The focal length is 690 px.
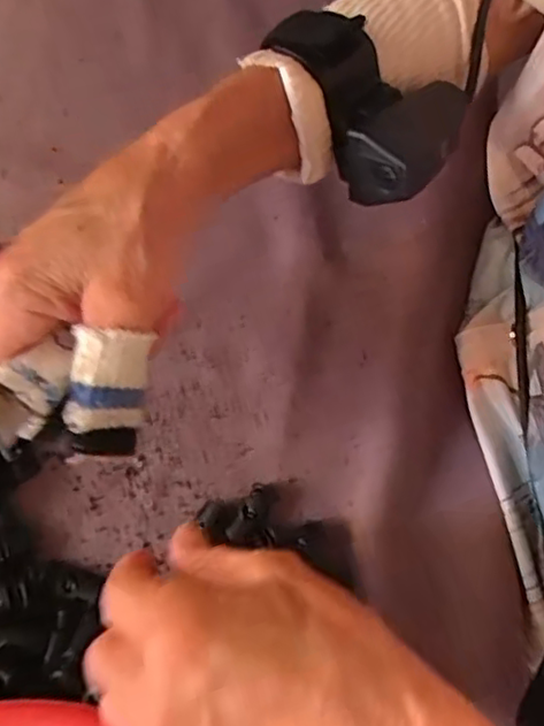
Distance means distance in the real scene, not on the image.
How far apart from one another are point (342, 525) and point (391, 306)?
0.373 feet

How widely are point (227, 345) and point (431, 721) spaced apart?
0.20m

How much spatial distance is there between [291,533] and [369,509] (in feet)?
0.13

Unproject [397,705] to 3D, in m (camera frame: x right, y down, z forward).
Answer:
(0.037, 0.095, 0.220)

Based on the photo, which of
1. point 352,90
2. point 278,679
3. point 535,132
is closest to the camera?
point 278,679

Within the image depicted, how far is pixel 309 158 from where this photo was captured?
0.29m

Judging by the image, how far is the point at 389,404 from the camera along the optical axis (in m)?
0.36

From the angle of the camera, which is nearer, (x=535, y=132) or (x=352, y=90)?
(x=352, y=90)

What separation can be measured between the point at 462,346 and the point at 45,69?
0.30 m

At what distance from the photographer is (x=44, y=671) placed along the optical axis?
315 millimetres

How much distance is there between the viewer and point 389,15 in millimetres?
287

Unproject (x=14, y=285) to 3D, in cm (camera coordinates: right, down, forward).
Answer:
(-8.6, -2.8, 23.5)

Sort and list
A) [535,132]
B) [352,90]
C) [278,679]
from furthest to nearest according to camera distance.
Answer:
[535,132], [352,90], [278,679]

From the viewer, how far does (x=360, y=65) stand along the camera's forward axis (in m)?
0.28

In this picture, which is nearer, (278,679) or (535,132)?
(278,679)

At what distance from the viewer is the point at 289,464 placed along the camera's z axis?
350 millimetres

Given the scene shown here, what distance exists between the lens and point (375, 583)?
335 millimetres

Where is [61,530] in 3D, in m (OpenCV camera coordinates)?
(-0.095, 0.071, 0.337)

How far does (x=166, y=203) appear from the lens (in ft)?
0.78

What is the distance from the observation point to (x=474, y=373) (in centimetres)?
34.6

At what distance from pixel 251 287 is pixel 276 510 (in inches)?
4.43

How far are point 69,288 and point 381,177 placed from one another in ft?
0.41

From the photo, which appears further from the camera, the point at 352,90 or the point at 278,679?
the point at 352,90
